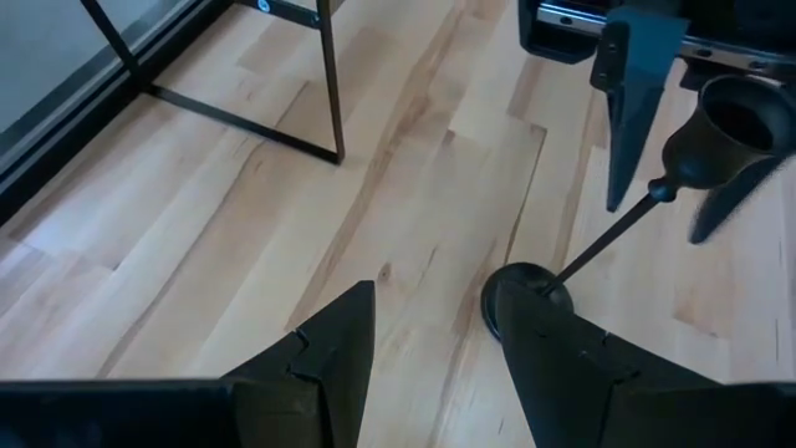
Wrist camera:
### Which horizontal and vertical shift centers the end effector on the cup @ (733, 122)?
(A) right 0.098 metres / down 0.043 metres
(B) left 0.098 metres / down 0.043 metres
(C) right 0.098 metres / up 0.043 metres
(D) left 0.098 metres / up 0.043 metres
(C) right 0.098 metres / up 0.043 metres

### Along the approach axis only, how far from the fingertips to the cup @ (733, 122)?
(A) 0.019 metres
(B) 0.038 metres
(B) 0.038 metres

